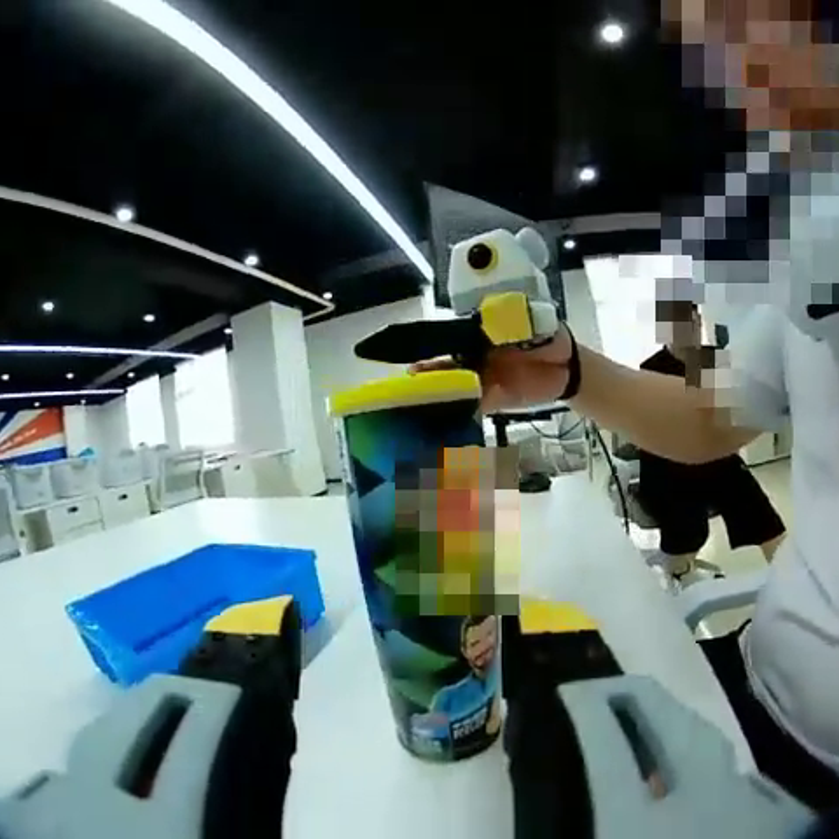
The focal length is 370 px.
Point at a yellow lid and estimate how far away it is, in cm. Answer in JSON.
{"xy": [436, 385], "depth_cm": 13.3}
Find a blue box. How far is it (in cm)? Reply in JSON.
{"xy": [137, 624], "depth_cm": 26.1}
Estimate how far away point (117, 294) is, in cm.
313.4
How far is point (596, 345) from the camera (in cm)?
406.1
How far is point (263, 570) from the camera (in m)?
0.37
